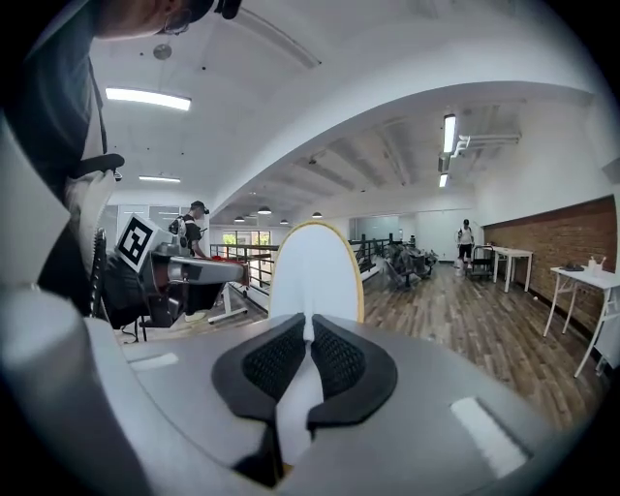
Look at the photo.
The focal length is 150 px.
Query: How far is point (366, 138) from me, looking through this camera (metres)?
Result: 2.957 m
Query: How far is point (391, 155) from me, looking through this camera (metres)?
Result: 3.312 m
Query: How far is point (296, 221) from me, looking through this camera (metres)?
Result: 5.950 m
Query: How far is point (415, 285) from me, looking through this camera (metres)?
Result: 2.788 m
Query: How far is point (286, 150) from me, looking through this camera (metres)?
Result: 1.648 m
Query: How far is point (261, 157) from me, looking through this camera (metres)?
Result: 2.134 m
